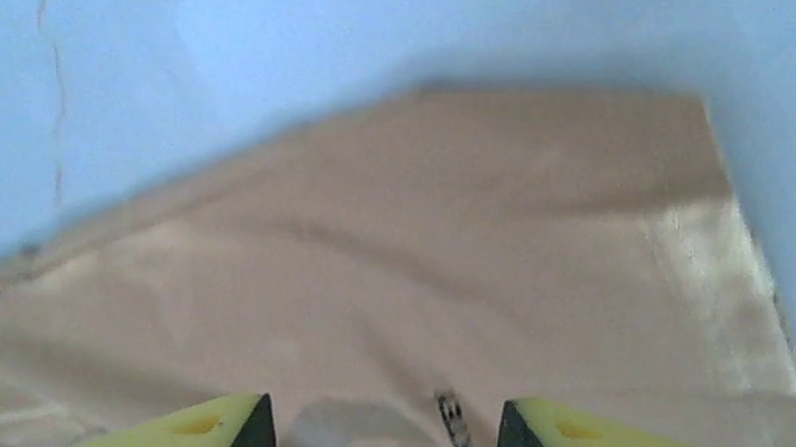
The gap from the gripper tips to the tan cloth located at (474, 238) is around 77 mm.
